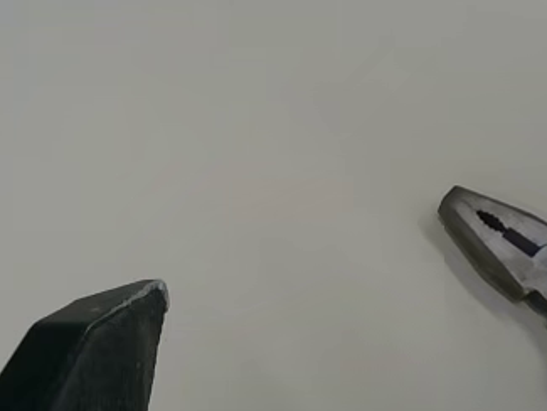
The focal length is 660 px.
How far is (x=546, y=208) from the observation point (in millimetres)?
216

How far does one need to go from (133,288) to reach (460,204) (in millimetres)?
141

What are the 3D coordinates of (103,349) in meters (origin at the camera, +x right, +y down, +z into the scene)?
(-0.019, 0.017, 0.077)

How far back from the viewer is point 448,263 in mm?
208

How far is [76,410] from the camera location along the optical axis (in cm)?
6.9

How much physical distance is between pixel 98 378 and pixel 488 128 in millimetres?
191

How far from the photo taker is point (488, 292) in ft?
0.67

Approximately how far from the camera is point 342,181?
224mm

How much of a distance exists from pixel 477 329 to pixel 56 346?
153mm

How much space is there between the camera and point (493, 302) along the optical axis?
201mm

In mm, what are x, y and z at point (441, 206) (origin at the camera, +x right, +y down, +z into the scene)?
(56, 0, 214)

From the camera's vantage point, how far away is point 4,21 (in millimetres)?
268

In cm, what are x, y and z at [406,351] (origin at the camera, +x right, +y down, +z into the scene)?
(4.1, 4.4, 19.5)

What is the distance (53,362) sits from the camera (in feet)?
0.23

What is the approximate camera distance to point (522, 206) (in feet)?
0.71
